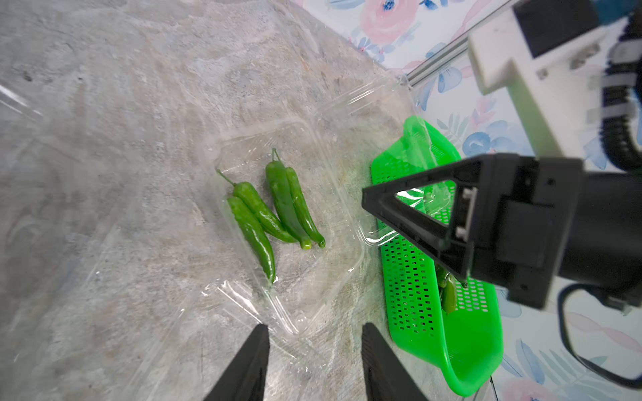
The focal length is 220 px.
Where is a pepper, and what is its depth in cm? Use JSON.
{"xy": [252, 231], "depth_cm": 21.2}
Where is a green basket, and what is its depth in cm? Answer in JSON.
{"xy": [458, 341], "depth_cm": 41.2}
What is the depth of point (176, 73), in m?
0.23
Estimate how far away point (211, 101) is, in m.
0.24
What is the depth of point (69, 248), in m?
0.15
